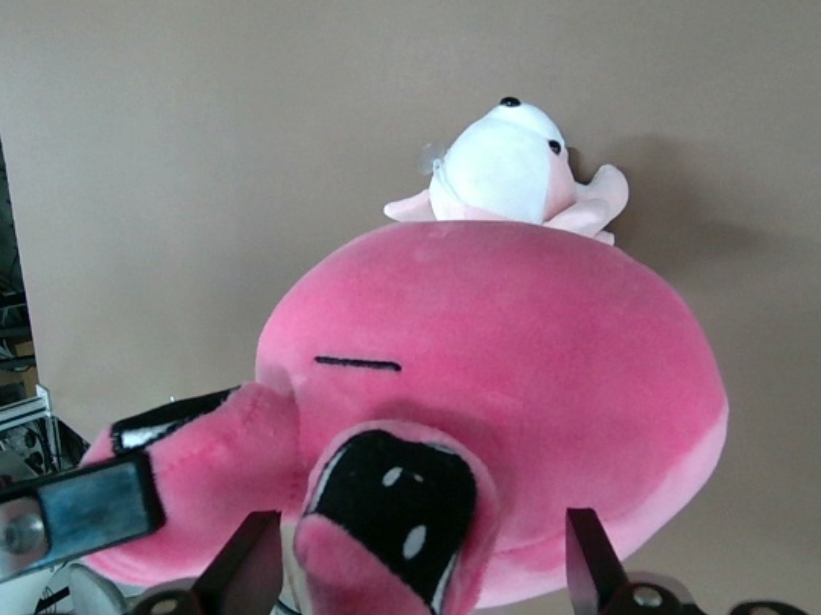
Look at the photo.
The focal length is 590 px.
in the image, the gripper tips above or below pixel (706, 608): above
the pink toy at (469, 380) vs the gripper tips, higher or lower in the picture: higher
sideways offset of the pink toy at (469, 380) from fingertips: 1.3 centimeters right
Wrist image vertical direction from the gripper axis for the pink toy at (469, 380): up
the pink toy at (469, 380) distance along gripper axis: 0.5 centimeters
